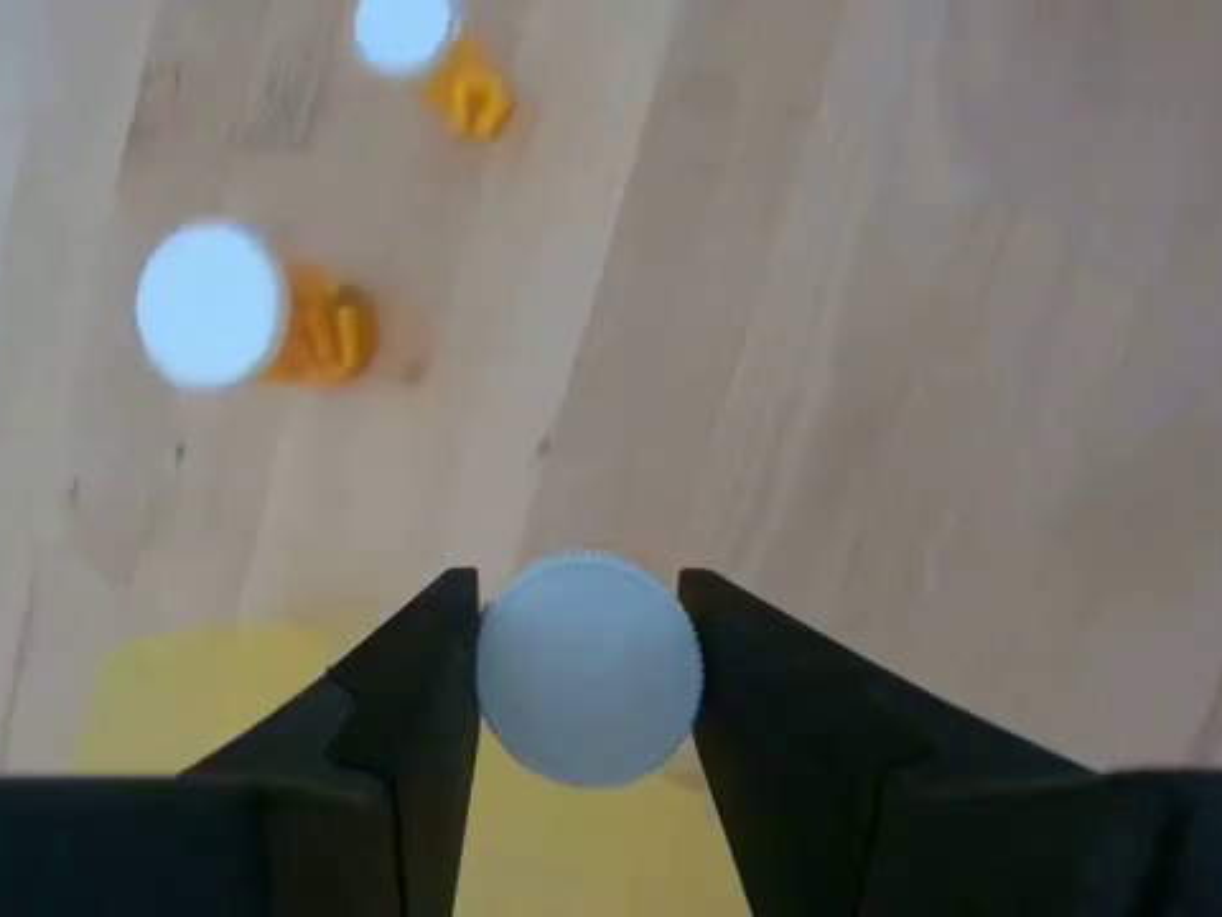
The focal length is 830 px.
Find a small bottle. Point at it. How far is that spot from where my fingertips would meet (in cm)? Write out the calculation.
Where the fingertips would meet: at (585, 610), depth ≈ 11.0 cm
Small bottle: at (243, 317), depth ≈ 21.6 cm
Forward = object depth - fingertip depth = 21.6 - 11.0 = 10.6 cm
Right of the fingertips ≈ -8.0 cm
Down from the fingertips ≈ -5.8 cm
Straight-line distance = √(forward² + right² + down²) = √(10.6² + (-8.0)² + (-5.8)²) = 14.5 cm
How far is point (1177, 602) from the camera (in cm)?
21.2
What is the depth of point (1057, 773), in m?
0.058
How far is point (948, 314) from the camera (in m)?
0.226
